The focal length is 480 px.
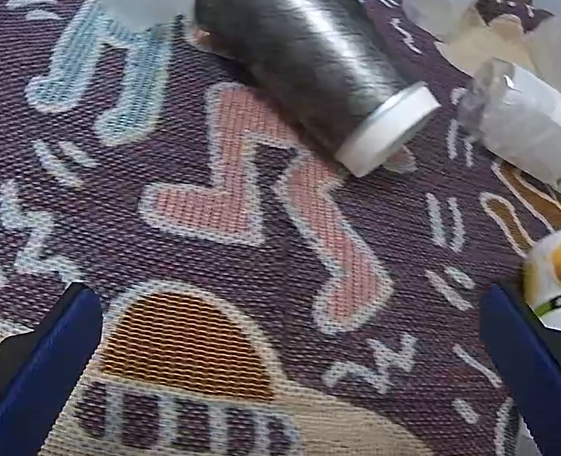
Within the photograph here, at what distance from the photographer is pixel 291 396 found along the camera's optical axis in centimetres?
18.4

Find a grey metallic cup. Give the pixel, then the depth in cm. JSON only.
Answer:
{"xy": [310, 44], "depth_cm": 22.3}

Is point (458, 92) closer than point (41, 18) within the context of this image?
No

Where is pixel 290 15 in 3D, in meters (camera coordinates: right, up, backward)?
(0.005, 0.106, -0.222)

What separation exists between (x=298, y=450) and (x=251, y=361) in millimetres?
41

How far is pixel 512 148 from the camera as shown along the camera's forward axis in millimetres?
306

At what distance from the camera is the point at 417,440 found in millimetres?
193

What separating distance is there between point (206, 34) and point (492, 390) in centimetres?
27.0

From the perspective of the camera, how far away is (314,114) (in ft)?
0.775

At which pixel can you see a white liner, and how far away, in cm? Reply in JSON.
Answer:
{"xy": [533, 115], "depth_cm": 28.5}

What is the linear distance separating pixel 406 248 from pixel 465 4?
31.3 centimetres

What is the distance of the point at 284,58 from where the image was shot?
0.757 ft

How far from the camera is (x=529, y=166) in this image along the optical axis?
31.4cm

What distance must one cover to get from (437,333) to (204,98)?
177 mm

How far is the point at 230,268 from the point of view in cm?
20.6

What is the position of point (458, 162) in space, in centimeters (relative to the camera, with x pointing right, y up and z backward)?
(12.3, 4.2, -31.0)

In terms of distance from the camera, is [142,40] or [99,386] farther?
[142,40]

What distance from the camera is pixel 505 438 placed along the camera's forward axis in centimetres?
20.6

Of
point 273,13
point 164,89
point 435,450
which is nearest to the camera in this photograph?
point 435,450
